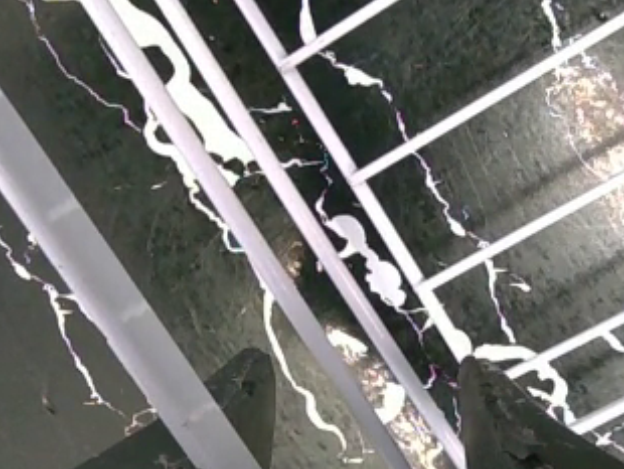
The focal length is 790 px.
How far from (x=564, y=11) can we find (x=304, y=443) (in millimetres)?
131

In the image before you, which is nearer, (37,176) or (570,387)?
(37,176)

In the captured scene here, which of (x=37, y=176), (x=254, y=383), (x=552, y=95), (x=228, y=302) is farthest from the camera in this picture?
(x=228, y=302)

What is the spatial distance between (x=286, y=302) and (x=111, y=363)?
54mm

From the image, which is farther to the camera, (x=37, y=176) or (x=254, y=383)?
(x=254, y=383)

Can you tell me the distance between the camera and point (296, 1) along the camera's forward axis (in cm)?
19.2

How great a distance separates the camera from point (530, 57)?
18.7 cm

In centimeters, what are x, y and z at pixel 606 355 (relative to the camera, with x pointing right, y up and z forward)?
(7.8, -3.2, 19.9)

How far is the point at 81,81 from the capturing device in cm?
20.2

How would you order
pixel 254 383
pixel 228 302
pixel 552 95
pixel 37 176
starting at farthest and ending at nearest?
pixel 228 302 → pixel 552 95 → pixel 254 383 → pixel 37 176

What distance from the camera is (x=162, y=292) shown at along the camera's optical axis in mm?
211

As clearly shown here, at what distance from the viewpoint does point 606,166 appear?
0.622 ft

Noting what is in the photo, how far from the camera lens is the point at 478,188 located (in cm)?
19.5

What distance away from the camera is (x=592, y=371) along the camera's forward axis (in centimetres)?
20.0

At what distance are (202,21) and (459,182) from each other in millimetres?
74

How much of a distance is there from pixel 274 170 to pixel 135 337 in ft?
0.383

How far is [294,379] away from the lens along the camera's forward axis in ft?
0.693

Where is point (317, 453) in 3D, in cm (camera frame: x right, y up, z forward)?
(0.2, -6.1, 21.5)

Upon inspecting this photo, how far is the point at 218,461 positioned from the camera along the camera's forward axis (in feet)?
0.296

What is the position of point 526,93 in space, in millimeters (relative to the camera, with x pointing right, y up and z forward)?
(52, 34, 189)

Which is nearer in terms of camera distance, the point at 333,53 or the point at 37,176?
the point at 37,176

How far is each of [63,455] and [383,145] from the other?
12.5 cm
